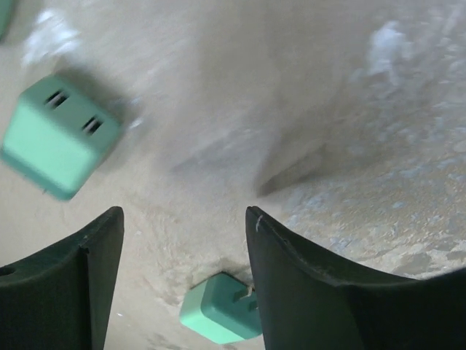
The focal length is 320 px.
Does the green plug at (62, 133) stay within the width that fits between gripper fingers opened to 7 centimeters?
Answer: Yes.
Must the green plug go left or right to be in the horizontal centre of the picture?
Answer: Right.
